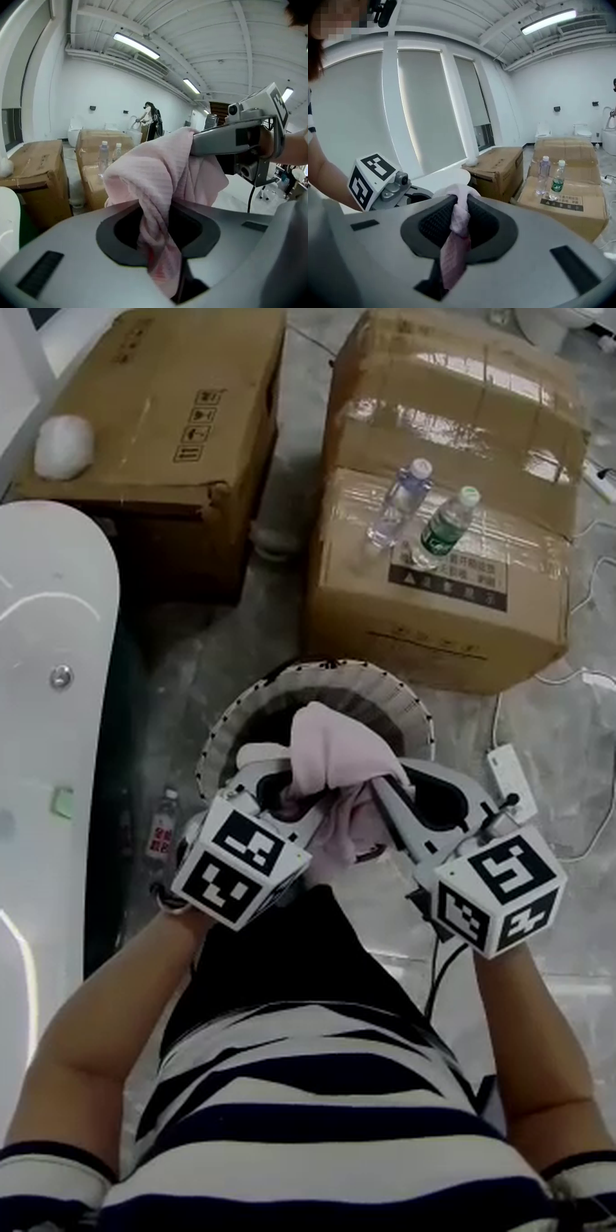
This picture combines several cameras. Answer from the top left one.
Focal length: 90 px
The camera sees the cloth at (158,199) at a depth of 0.08m.
Comparing the spot at pixel (163,173) and the spot at pixel (130,104), the more distant object is the spot at pixel (130,104).
Measured point to point, the spot at pixel (77,126) and the cloth at (158,199) are 2.80m apart.
From the lens, the spot at pixel (180,72) is about 2.28m away.
The straight-line distance between the spot at pixel (163,173) and the spot at pixel (130,104) is 3.22m.
Of the spot at pixel (220,203) and the spot at pixel (77,126), the one farther from the camera is the spot at pixel (77,126).
